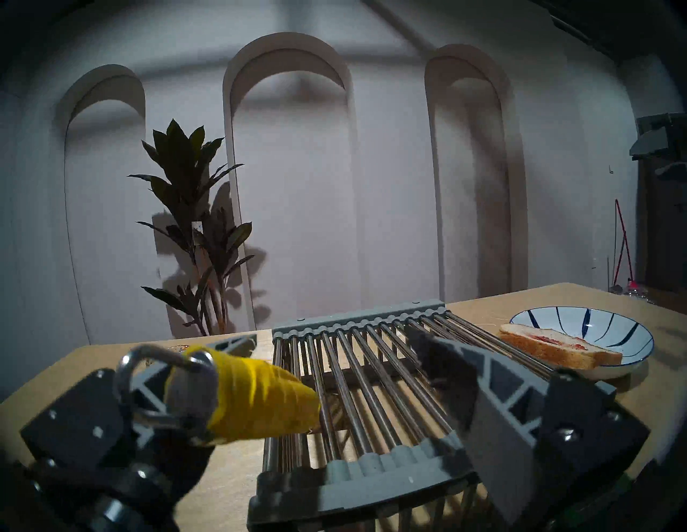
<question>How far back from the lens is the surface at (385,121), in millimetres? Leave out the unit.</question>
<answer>1594</answer>
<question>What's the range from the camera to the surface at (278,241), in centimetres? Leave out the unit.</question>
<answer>177.5</answer>
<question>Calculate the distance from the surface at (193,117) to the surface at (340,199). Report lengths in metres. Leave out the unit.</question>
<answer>1.039</answer>
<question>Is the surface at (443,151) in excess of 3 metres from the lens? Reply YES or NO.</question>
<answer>NO</answer>
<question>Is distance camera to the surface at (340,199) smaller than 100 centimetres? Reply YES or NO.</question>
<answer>NO</answer>
